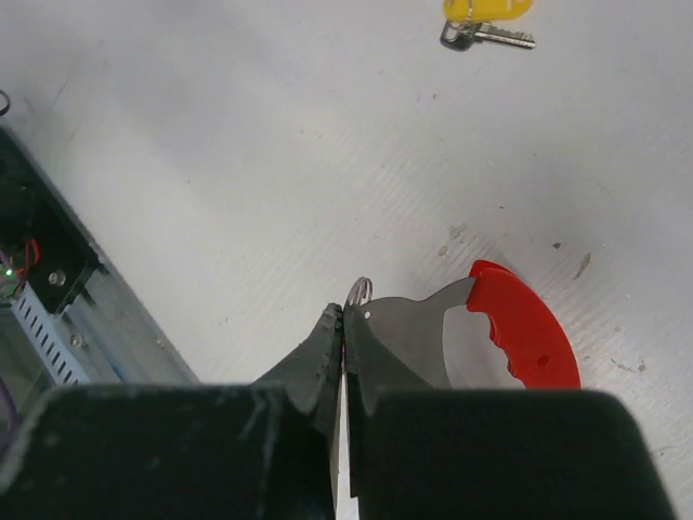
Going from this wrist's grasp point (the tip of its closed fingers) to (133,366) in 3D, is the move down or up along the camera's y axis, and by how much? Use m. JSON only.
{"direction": "down", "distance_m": 0.065}

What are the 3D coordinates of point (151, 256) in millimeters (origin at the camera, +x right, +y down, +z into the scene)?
(-154, -5, 327)

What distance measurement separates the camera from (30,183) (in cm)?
37.2

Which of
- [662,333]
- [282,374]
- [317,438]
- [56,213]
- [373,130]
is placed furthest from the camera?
[56,213]

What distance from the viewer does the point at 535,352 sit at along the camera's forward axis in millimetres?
189

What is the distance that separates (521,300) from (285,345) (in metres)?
0.158

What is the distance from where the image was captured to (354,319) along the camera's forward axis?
125mm

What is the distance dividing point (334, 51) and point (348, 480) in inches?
10.67

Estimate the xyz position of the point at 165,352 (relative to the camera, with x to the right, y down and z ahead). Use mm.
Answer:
(-141, 69, 323)

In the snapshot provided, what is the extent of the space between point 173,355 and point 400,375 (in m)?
0.279

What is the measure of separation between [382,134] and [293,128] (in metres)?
0.063

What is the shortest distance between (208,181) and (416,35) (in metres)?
0.173

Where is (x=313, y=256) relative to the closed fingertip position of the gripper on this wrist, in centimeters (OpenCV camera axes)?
(-2.1, -2.2, 12.6)

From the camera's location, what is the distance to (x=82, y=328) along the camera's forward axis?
35.8 cm

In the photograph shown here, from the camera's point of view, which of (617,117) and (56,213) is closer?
(617,117)

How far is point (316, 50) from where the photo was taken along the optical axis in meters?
0.278

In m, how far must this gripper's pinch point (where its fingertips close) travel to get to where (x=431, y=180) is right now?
0.129

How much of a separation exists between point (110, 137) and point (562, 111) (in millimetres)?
336

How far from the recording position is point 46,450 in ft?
0.101

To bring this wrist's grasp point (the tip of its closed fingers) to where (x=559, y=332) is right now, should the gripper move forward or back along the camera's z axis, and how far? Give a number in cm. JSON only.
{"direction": "forward", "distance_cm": 3.6}

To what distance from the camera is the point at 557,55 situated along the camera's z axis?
0.224 meters

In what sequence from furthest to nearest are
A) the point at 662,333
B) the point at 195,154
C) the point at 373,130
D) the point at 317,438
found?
the point at 195,154 → the point at 373,130 → the point at 662,333 → the point at 317,438

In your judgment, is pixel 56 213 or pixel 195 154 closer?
pixel 195 154

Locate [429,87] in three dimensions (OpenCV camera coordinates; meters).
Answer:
(0.048, -0.105, 0.250)

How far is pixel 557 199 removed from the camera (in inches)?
8.80

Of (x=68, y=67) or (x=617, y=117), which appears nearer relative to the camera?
(x=617, y=117)

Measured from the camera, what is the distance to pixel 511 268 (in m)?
0.231
